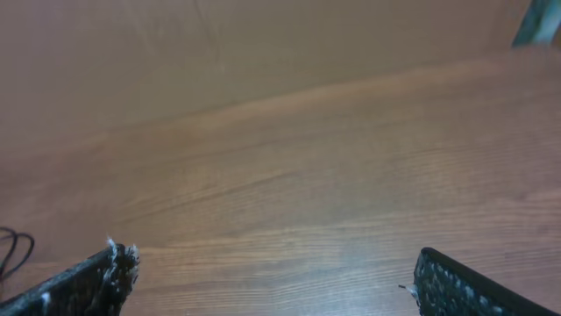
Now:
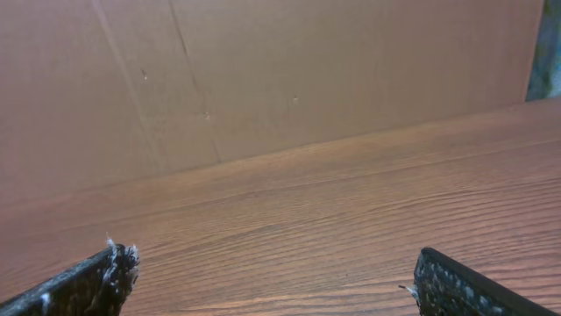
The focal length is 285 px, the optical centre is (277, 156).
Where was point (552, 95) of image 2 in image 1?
[538, 38]
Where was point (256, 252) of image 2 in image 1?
[280, 196]
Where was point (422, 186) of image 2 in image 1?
[404, 141]
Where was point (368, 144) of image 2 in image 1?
[366, 90]
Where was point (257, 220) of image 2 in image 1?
[277, 168]
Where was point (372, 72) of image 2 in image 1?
[376, 21]
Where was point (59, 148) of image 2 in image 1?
[85, 97]
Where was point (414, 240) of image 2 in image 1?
[392, 190]
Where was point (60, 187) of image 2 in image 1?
[93, 128]
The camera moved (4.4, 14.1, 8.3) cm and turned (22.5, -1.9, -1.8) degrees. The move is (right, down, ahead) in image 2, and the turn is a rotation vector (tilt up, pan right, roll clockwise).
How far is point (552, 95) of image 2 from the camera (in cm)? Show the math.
In image 1: (538, 38)
Lens distortion: small
Corrected for the turn = (538, 38) rotated by (-22.5, 1.9, 1.8) degrees = (537, 162)
Shift in y = 162 - 95 = 67 px
Pixels from centre = 162 - 156 = 6 px
Depth = (focal length * move down - pixels from centre * move ahead) / shift = (285 * 14.1 - 6 * 8.3) / 67 = (4018.5 - 49.8) / 67 = 3968.7 / 67 = 59.2 cm
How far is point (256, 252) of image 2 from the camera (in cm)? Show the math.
In image 1: (280, 196)
Lens distortion: small
Corrected for the turn = (280, 196) rotated by (-22.5, 1.9, 1.8) degrees = (287, 324)
Shift in y = 324 - 252 = 72 px
Pixels from centre = 324 - 156 = 168 px
Depth = (focal length * move down - pixels from centre * move ahead) / shift = (285 * 14.1 - 168 * 8.3) / 72 = (4018.5 - 1394.4) / 72 = 2624.1 / 72 = 36.4 cm
